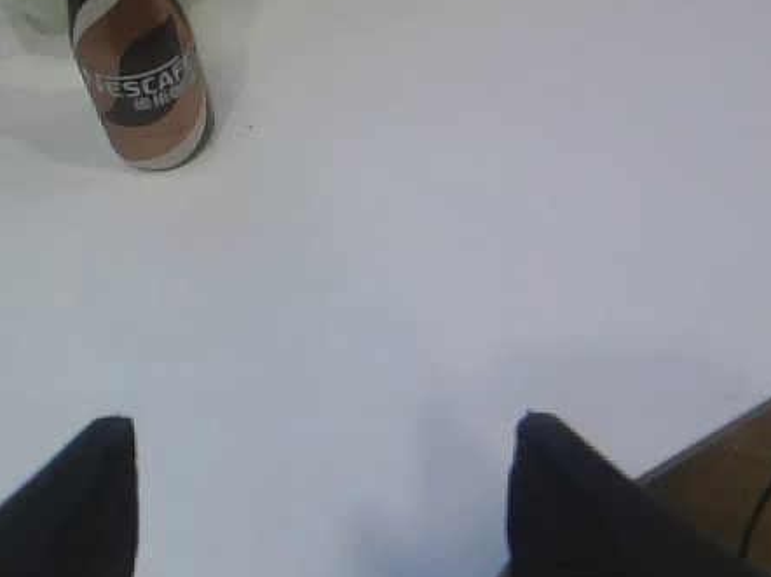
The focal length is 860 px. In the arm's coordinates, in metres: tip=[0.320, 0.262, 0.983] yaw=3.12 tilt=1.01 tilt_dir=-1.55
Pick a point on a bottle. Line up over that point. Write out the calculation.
Bottle: at (135, 44)
Where the gripper would land: below the image
Offset right in the image ≈ -0.092 m
Offset up in the image ≈ 0.259 m
Image right, in the arm's axes = (cos(yaw), sin(yaw)) = (cos(3.12), sin(3.12)) = (-1.000, 0.022)
Image up, in the arm's axes = (-sin(yaw), cos(yaw)) = (-0.022, -1.000)
Move = offset right × image right + offset up × image up = -0.092 × (-1.000, 0.022) + 0.259 × (-0.022, -1.000) = (0.086, -0.261) m
New position = tip + move = (0.320, 0.262) + (0.086, -0.261) = (0.406, 0.001) m
Distance to move = √(0.086² + (-0.261)²) = 0.275 m
Lined up to begin with (within 0.02 m)? 0.275 ≥ 0.02, so no
